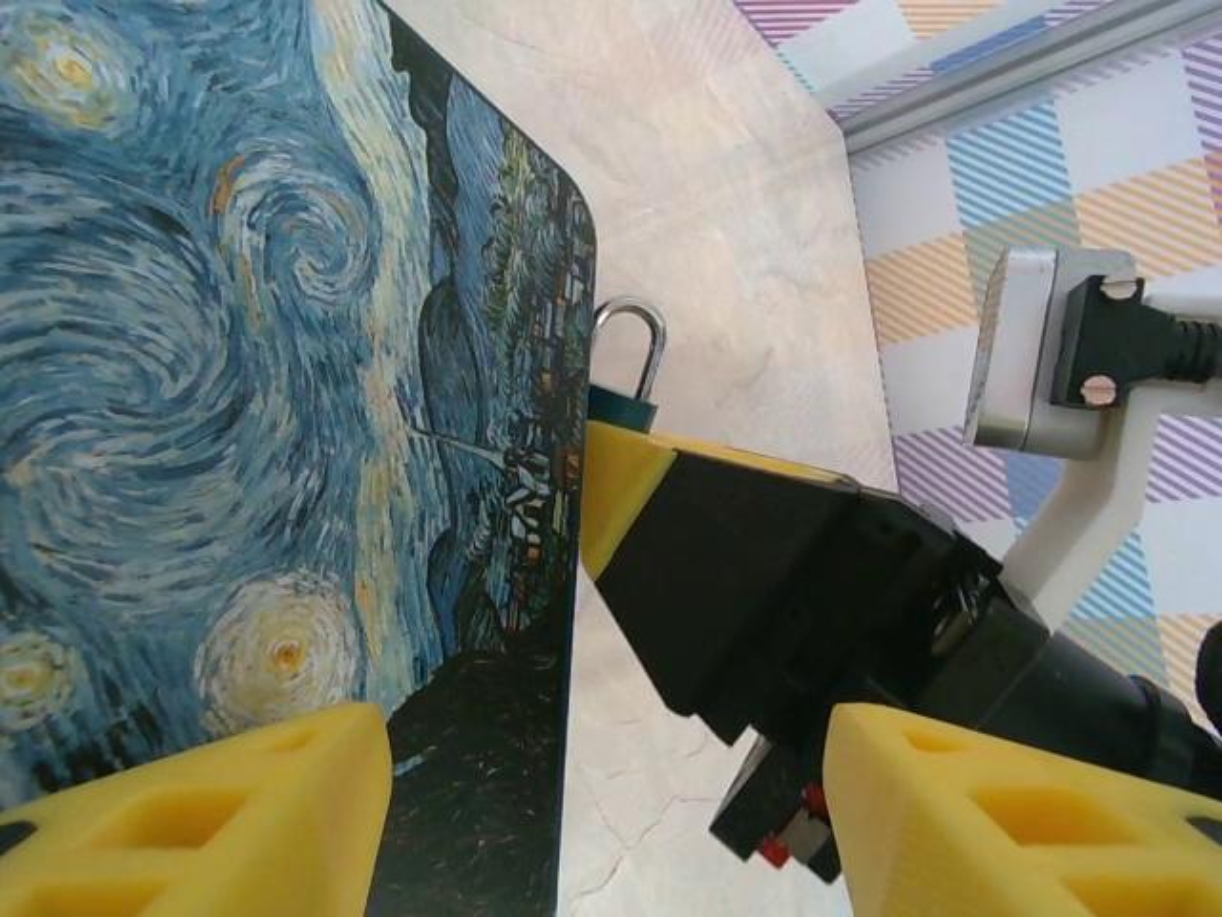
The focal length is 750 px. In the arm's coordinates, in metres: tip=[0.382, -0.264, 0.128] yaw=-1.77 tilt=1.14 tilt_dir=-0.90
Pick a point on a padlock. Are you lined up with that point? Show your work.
Padlock: pixel (634, 411)
Where the gripper would land if lowered straight down: (416, 739)
Offset right in the image ≈ 0.066 m
Offset up in the image ≈ 0.074 m
Image right, in the arm's axes = (cos(yaw), sin(yaw)) = (cos(-1.77), sin(-1.77)) = (-0.198, -0.980)
Image up, in the arm's axes = (-sin(yaw), cos(yaw)) = (0.980, -0.198)
Move = offset right · image right + offset up · image up = 0.066 · (-0.198, -0.980) + 0.074 · (0.980, -0.198) = (0.059, -0.079) m
New position = tip + move = (0.382, -0.264) + (0.059, -0.079) = (0.441, -0.343) m
Length of the move = √(0.059² + (-0.079)²) = 0.099 m
Lined up (within 0.02 m)? 0.099 ≥ 0.02, so no
